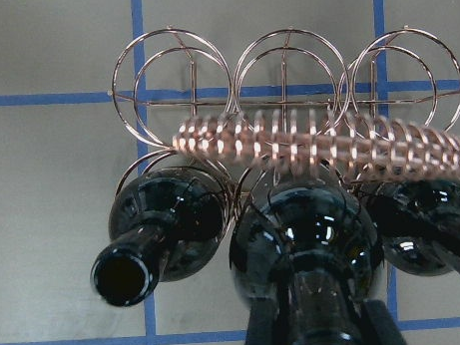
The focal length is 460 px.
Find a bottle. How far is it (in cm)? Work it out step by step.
Pixel: (167, 215)
Endpoints: (109, 220), (214, 253)
Size in pixels = sqrt((214 - 109)^2 + (253 - 220)^2) = 110 px
True size ≈ 6.8 cm
Distance = focal length * true size / size in pixels = 460 * 6.8 / 110 = 28.4 cm
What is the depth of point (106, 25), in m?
0.442
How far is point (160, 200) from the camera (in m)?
0.271
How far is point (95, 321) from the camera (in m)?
0.445
